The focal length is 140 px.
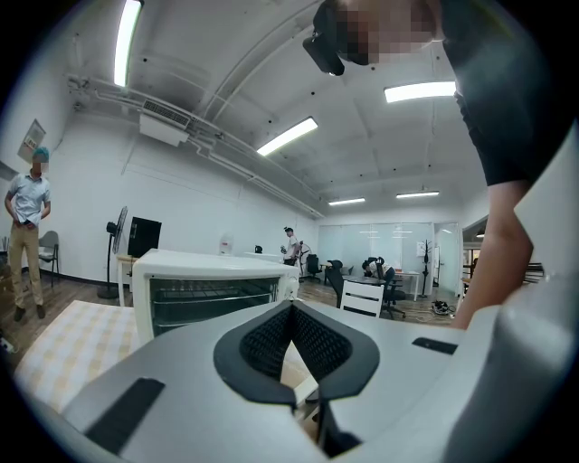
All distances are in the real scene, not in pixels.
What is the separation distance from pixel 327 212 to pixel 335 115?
425.3cm

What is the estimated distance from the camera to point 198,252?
2.60 metres

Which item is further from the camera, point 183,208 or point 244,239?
point 244,239

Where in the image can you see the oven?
[209, 290]

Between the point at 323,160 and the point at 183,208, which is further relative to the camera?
the point at 323,160

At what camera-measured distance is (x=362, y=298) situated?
104.6 centimetres

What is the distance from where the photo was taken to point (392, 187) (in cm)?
415.6

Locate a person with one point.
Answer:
(27, 227)

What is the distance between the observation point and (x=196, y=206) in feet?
8.46

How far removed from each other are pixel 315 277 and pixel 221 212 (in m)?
4.56

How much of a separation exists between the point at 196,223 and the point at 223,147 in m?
1.87

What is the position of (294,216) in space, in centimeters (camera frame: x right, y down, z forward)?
(17.9, -59.9, 502.8)

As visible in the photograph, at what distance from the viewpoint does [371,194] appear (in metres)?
4.86

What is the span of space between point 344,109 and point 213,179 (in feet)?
10.17

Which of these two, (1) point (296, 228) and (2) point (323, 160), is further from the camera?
(1) point (296, 228)

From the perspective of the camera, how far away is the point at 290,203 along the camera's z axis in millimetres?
4813

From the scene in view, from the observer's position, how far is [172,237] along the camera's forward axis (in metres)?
2.21

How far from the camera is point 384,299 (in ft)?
6.89

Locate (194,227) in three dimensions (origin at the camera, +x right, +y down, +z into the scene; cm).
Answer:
(-200.8, -11.2, 253.9)
